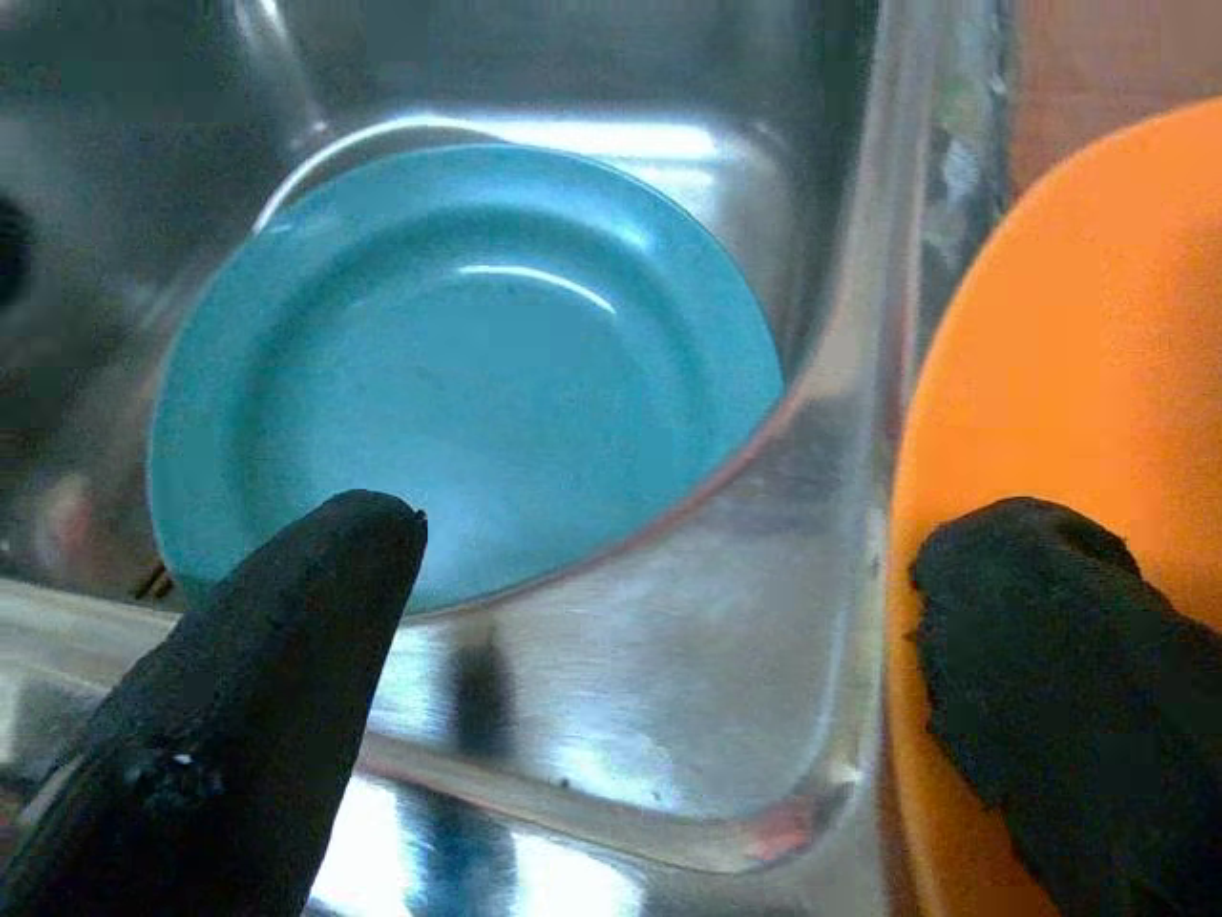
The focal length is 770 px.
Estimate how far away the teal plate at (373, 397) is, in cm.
27.1
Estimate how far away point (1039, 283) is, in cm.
12.4
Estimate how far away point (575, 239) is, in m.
0.31
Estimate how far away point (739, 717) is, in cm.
10.5
